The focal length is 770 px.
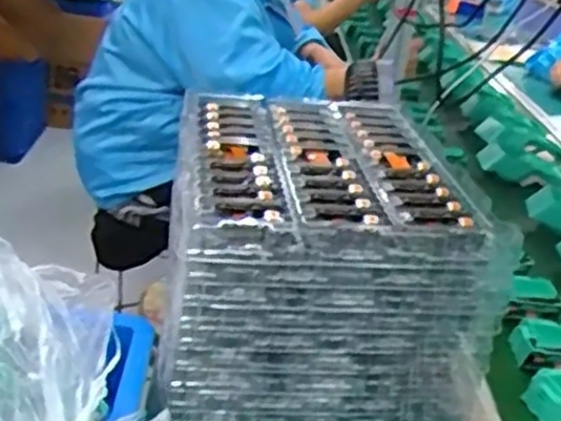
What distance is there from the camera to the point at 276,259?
0.609 m

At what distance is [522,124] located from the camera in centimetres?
165.7

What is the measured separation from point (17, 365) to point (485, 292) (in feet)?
1.266

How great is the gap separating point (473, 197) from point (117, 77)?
41.20 inches

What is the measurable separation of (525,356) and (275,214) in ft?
1.227

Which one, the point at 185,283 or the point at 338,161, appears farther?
the point at 338,161

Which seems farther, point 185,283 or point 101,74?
point 101,74

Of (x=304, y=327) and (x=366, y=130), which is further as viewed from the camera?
(x=366, y=130)

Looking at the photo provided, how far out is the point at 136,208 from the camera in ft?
5.491

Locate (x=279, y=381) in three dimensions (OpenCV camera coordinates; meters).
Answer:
(0.000, 0.145, 0.654)

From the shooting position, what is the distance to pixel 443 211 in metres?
0.676

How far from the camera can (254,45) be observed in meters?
1.473

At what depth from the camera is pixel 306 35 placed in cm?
178.9

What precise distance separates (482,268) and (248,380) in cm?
21.8

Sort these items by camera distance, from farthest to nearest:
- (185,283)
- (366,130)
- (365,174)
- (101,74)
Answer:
(101,74) > (366,130) > (365,174) > (185,283)

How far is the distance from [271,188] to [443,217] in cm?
15.2

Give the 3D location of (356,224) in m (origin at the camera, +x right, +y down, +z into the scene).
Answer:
(0.063, 0.011, 0.637)

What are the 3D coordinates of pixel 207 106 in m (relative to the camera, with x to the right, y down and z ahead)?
(-0.083, -0.118, 0.879)

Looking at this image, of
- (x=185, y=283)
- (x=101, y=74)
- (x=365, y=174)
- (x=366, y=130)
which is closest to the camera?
(x=185, y=283)

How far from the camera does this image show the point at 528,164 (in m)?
1.462

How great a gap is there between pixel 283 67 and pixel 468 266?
0.893m

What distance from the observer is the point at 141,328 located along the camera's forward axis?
2.345 ft

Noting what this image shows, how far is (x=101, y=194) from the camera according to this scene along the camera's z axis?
165.7 centimetres
